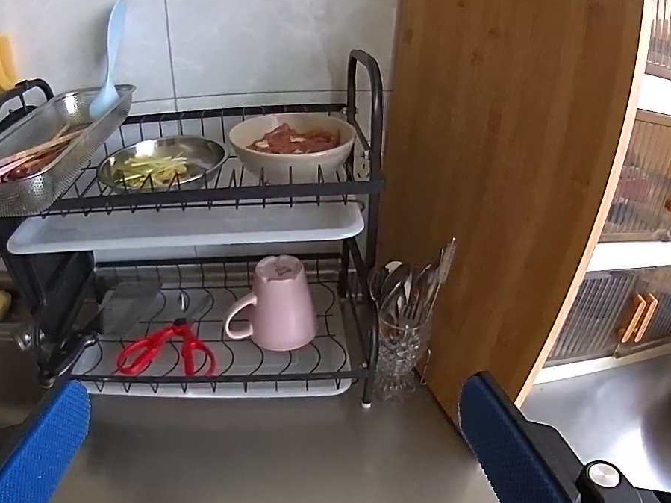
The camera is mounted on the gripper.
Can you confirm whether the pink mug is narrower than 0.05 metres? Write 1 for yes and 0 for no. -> 0
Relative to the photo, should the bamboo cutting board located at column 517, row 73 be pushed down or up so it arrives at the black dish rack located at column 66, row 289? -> down
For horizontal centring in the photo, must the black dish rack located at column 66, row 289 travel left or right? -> right
